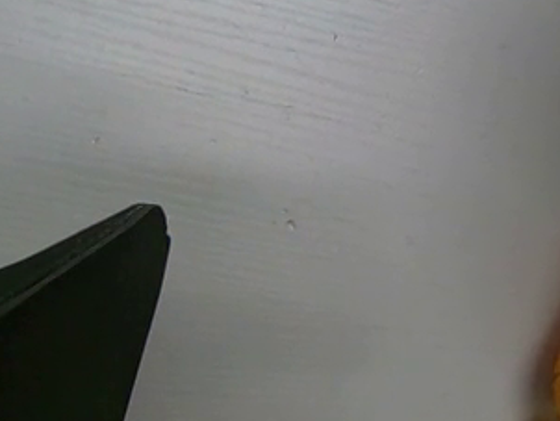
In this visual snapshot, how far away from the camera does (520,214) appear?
32.5 cm

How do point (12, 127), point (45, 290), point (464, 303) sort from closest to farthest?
1. point (45, 290)
2. point (12, 127)
3. point (464, 303)

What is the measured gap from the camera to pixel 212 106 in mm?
285

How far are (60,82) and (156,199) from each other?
5.5cm

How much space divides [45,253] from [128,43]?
0.168 m

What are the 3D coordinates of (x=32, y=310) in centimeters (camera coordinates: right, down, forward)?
(-3.2, 1.3, 10.4)

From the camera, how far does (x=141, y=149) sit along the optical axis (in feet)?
0.924

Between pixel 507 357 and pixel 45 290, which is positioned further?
pixel 507 357

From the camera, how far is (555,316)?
338mm

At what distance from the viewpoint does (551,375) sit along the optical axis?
13.45 inches

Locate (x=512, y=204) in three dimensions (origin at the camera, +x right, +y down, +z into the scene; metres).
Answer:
(0.106, -0.002, 0.323)

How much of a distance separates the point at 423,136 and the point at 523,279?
85mm

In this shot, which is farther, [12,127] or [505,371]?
[505,371]

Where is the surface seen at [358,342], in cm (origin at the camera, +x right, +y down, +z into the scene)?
(3.4, 5.6, 31.5)

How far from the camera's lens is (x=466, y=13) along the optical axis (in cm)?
30.4

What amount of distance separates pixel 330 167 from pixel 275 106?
0.112 ft

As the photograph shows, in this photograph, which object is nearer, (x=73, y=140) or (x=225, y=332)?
(x=73, y=140)

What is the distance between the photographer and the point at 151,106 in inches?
11.02

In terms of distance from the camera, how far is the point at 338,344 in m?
0.313

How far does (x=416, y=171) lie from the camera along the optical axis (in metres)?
0.309

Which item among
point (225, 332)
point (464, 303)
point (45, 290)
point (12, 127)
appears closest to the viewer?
point (45, 290)

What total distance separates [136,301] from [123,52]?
15.5cm

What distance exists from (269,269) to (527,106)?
0.448ft
